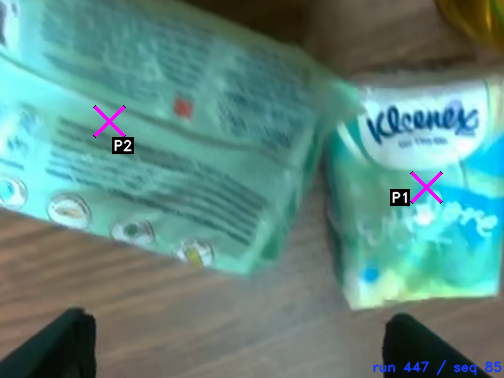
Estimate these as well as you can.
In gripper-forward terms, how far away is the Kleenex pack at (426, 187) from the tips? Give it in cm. I'd say 4.8 centimetres.
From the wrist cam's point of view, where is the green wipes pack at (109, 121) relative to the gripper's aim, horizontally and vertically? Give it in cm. Roughly 3.8 centimetres to the left and 2.9 centimetres up.
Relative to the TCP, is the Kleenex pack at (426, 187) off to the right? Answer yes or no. yes
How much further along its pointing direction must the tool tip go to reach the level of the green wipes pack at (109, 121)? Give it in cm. 4.7 centimetres in the pointing direction.
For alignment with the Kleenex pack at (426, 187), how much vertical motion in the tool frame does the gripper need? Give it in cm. A correction of 0.9 centimetres up.
